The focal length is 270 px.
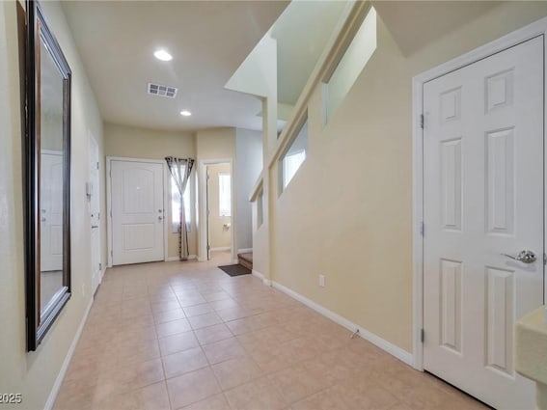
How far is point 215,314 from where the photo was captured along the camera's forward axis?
2.85m

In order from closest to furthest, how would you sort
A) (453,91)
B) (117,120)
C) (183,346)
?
(453,91) → (183,346) → (117,120)

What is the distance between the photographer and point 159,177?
18.0 feet

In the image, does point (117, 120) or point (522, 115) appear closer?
point (522, 115)

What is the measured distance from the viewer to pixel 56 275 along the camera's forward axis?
177cm

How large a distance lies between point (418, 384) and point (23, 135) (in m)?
2.62

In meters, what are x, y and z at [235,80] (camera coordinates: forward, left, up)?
(3.59, 0.50, 1.67)

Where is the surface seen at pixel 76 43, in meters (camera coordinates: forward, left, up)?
(2.52, 1.85, 1.51)

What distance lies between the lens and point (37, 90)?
1.35 metres

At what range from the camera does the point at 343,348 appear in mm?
2167

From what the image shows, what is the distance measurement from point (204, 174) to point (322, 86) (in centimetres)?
346

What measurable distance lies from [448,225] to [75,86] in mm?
3294

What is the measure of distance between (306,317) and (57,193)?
7.83 feet

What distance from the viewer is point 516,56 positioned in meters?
1.40

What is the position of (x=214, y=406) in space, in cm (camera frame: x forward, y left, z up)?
(158, 35, -119)

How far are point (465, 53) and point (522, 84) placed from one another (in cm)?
39

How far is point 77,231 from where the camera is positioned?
8.09ft

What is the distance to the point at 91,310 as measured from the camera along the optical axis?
2.99 metres

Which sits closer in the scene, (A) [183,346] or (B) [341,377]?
(B) [341,377]

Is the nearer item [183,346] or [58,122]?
[58,122]

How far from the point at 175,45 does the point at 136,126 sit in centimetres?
315

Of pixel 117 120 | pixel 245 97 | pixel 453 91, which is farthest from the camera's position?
pixel 117 120

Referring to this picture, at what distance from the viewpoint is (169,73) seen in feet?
10.4
